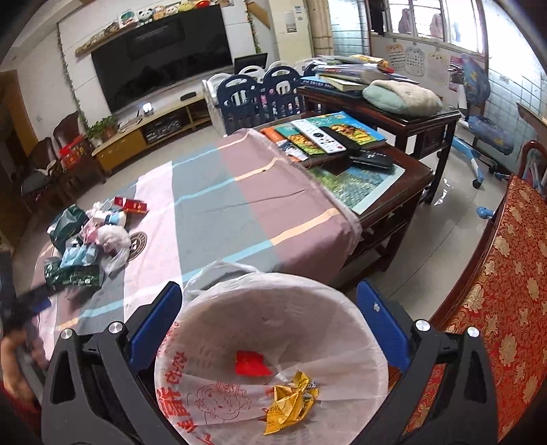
which farther the lined bin located at (x=240, y=307) or the point at (x=288, y=369) = point at (x=288, y=369)
proximity winner the point at (x=267, y=178) vs the point at (x=174, y=60) = point at (x=267, y=178)
the point at (x=127, y=98) rearward offset from the point at (x=113, y=294) (cm) = 149.6
the point at (x=343, y=117) or the point at (x=343, y=322) in front = point at (x=343, y=322)
